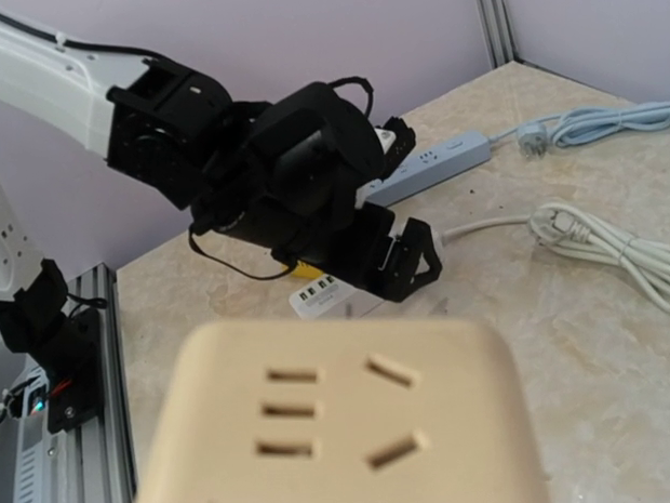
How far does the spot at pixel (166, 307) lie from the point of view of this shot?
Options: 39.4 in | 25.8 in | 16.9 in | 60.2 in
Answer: 25.8 in
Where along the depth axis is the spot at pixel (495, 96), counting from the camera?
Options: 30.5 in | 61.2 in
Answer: 30.5 in
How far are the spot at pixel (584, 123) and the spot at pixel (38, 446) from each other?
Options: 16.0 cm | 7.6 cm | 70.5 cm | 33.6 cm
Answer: 70.5 cm
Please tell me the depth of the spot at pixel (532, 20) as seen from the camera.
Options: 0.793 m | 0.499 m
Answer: 0.793 m
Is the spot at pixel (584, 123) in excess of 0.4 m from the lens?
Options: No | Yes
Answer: Yes
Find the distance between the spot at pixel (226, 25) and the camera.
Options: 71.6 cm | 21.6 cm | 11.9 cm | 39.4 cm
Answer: 71.6 cm
